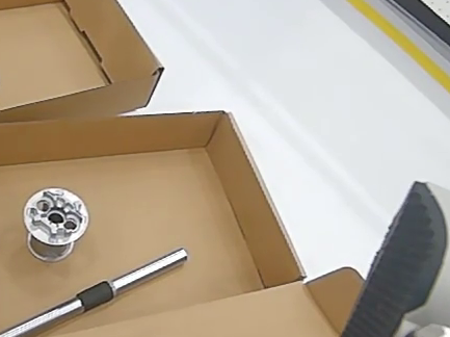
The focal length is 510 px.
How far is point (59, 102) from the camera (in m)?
0.521
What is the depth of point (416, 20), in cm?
179.1
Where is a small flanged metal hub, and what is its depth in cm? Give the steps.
Position in the image: (52, 215)
Edges: (56, 188), (56, 260)
Apparent size = 260 − 188 = 72 px
Physical size ≈ 6.6 cm
Distance from the camera = focal length × physical size / apparent size = 510 × 6.6 / 72 = 46.8 cm
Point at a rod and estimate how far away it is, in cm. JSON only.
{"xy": [103, 292], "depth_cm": 46.0}
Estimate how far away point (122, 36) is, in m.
0.600
